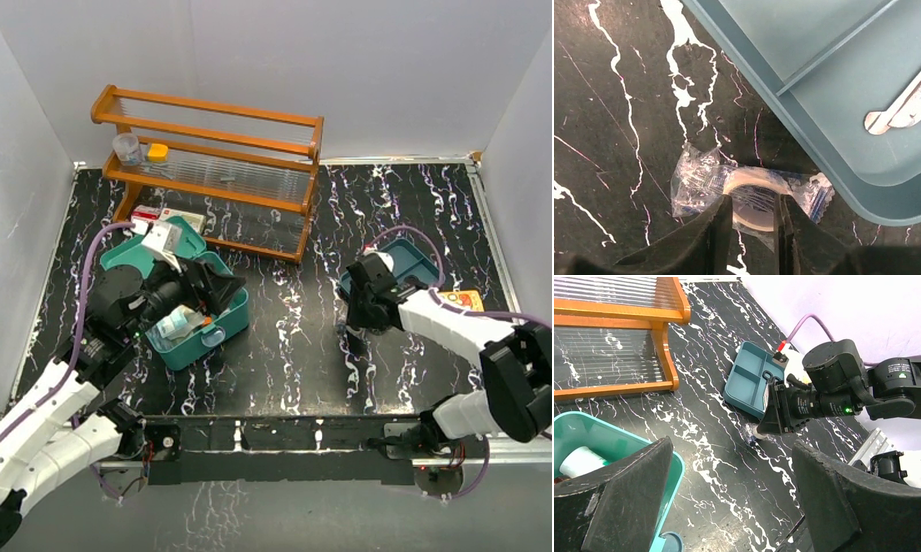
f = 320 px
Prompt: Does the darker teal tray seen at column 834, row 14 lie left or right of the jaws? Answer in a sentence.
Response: Horizontally, the darker teal tray seen at column 834, row 14 is offset from the gripper to the right.

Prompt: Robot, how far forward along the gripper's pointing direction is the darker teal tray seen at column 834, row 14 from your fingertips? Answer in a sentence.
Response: Along where the gripper points, the separation between its tips and the darker teal tray seen at column 834, row 14 is 4.7 centimeters.

